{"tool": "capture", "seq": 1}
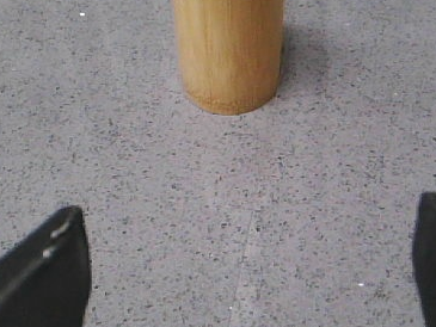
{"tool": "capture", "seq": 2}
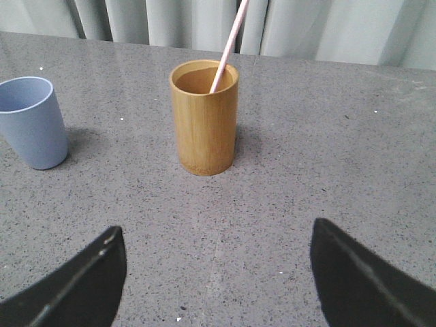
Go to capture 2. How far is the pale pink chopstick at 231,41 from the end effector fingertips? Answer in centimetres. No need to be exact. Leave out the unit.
33
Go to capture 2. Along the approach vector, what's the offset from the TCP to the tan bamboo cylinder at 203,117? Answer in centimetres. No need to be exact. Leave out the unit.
27
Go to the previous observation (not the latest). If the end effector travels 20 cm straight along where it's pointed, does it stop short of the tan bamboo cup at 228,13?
Yes.
